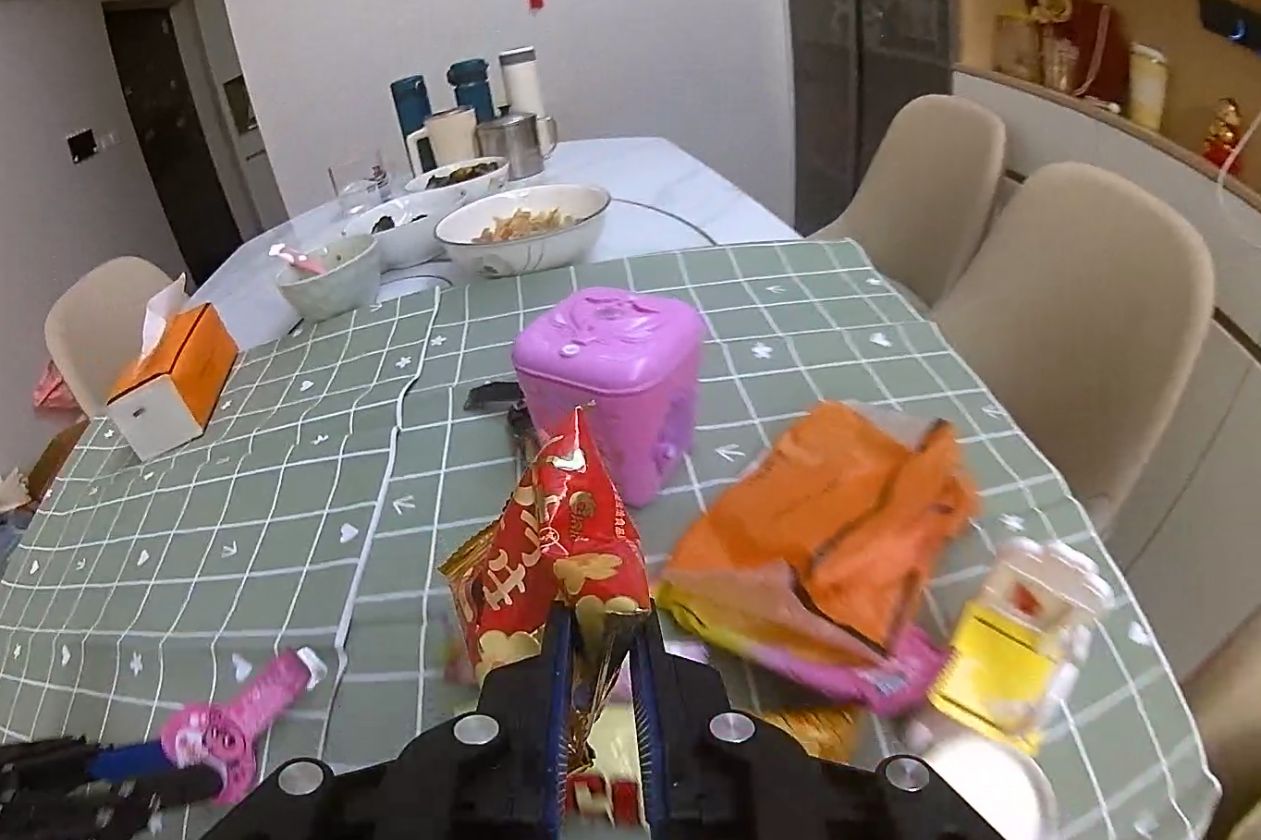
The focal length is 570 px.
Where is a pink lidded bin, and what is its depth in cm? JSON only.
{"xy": [611, 383], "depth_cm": 25.0}
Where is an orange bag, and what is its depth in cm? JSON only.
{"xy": [838, 522], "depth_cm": 23.4}
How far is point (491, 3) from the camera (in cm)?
128.5
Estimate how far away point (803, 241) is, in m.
0.52
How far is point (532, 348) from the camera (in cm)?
26.8
